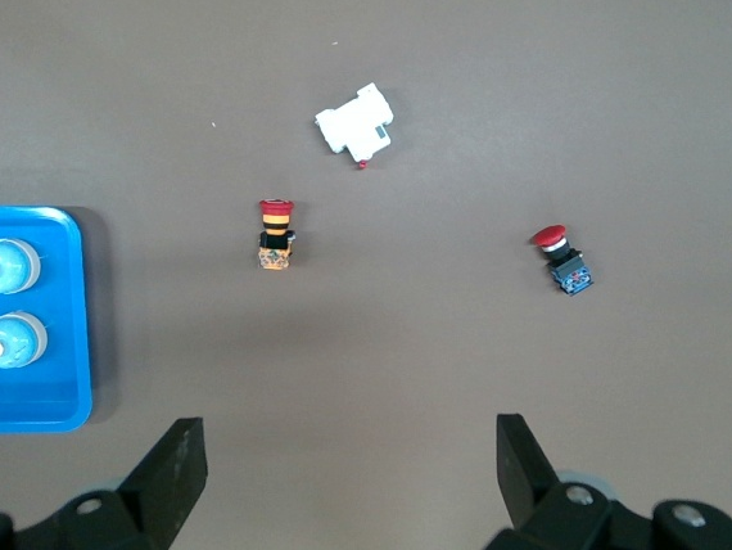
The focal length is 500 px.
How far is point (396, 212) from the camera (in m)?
0.587
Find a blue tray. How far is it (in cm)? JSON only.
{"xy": [41, 396], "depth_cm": 59.9}
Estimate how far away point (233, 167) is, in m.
0.575
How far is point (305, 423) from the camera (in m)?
0.614
